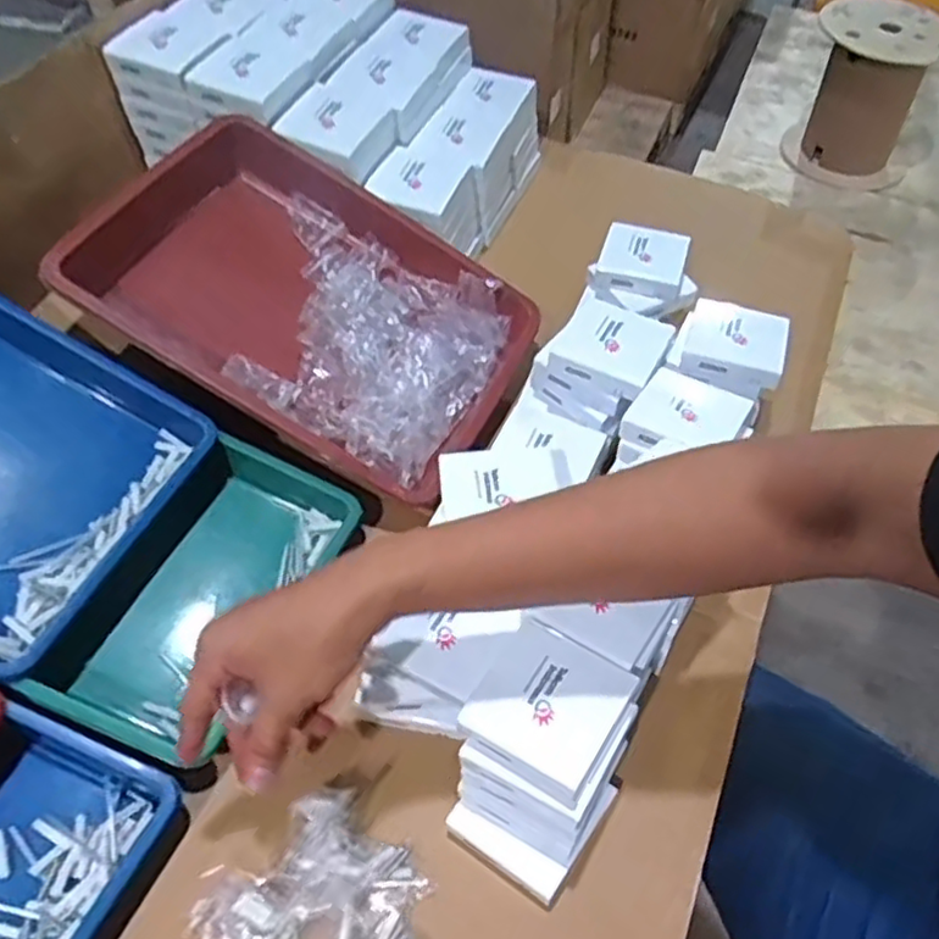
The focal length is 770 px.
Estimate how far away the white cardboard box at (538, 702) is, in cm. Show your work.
Endpoints: (589, 650), (513, 769)
Actual span ≈ 8.9 cm
Span in the image = √((589 − 513)² + (769 − 650)²) = 141 px
Depth = focal length × actual span / span in the image = 770 × 8.9 / 141 = 48.6 cm
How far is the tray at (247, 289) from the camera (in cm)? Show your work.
Endpoints: (117, 196), (484, 427)
Actual span ≈ 38.6 cm
Span in the image = √((484 − 117)² + (427 − 196)²) = 434 px
Depth = focal length × actual span / span in the image = 770 × 38.6 / 434 = 68.5 cm
